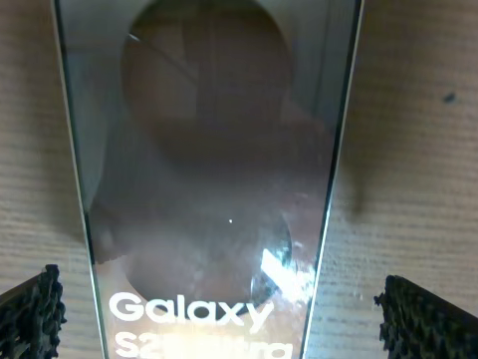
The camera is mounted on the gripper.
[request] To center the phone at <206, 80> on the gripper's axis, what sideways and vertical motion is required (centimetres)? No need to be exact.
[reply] left by 1, up by 6
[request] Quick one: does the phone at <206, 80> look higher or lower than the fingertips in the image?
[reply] higher
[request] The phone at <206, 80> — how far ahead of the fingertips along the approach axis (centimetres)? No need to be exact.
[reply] 2
